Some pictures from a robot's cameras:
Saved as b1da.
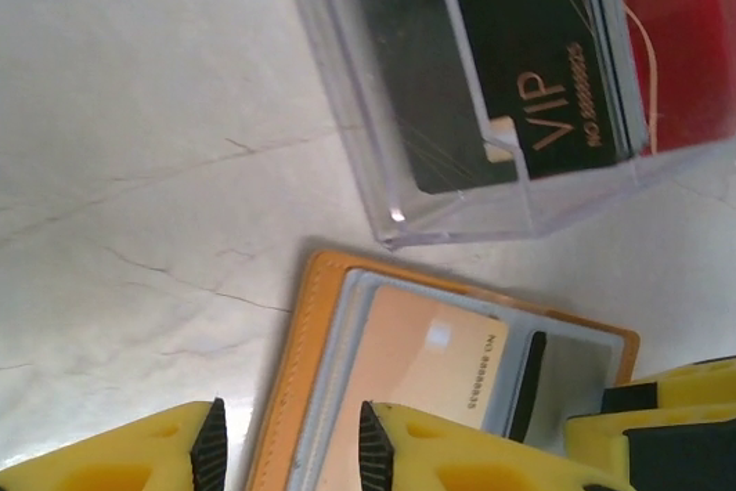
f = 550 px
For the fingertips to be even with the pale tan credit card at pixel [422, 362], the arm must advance 6.9 cm.
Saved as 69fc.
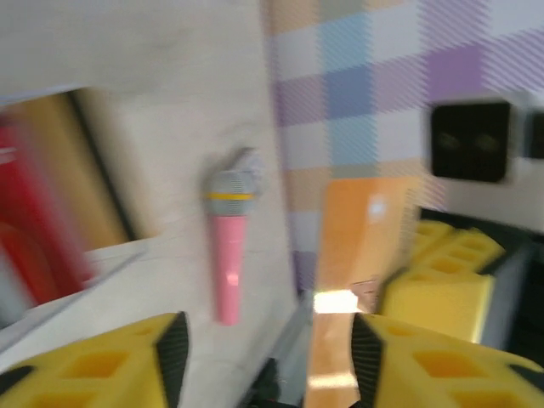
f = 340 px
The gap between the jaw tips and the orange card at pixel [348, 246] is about 3.6 cm.
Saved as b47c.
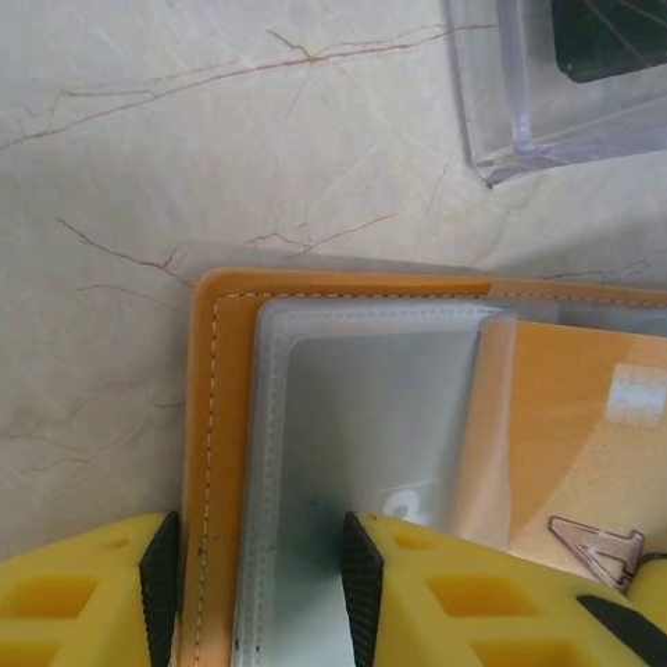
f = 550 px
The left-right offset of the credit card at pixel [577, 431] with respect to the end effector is 5.7 cm right.
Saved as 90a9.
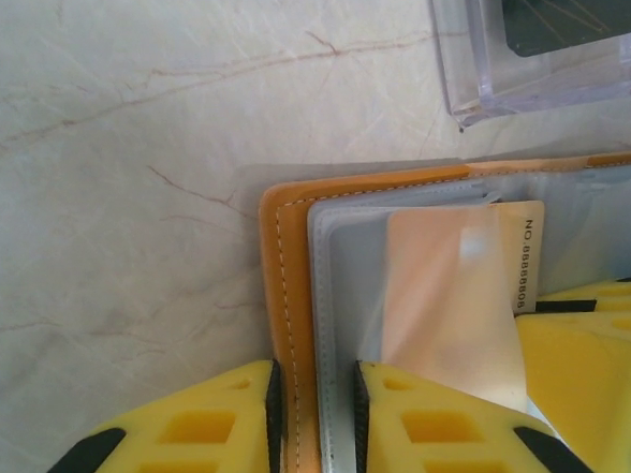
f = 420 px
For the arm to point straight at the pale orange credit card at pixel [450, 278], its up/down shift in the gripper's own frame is 1.7 cm up.
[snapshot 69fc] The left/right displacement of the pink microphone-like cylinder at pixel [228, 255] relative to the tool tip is 4.5 cm left.
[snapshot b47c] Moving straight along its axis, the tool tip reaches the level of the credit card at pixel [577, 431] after 1.2 cm.
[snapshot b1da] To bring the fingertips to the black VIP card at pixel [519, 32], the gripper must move 5.5 cm right, 5.7 cm up and 7.1 cm forward.
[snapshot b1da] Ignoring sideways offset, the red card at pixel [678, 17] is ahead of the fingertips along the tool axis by 7.4 cm.
